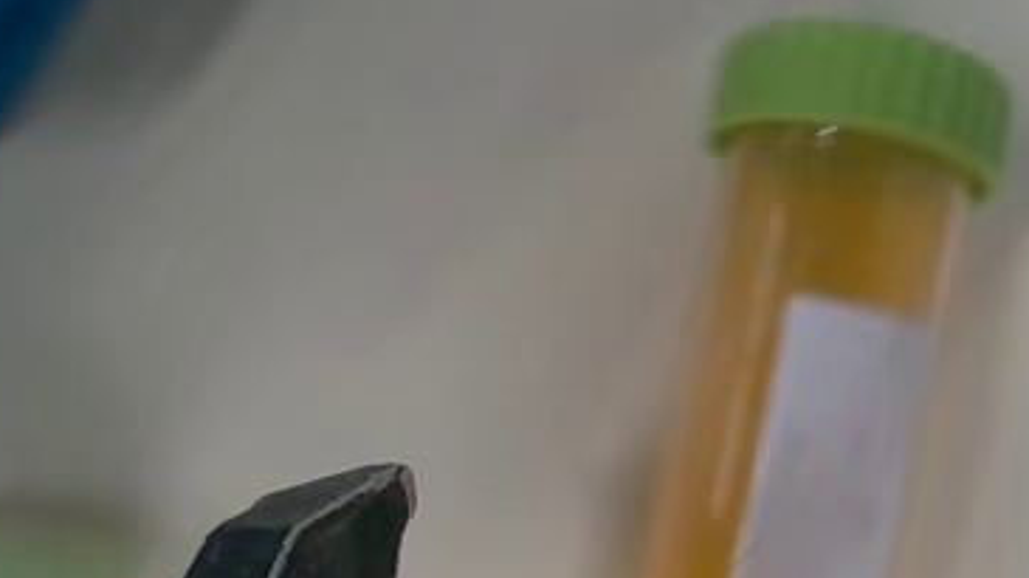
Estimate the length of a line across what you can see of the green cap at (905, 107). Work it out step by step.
Actual size ≈ 3.6 cm
Edge pixels: (720, 71), (1008, 127)
Size in the image = √((1008 - 720)² + (127 - 71)²) = 293 px
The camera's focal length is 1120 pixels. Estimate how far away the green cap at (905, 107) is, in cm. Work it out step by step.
Distance = focal length · actual size / size in the image = 1120 · 3.6 / 293 = 13.8 cm
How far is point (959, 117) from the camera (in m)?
0.129
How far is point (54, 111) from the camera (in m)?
0.144
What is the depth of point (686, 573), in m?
0.129
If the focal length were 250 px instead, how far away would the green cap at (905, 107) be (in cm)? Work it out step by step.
Distance = focal length · actual size / size in the image = 250 · 3.6 / 293 = 3.1 cm
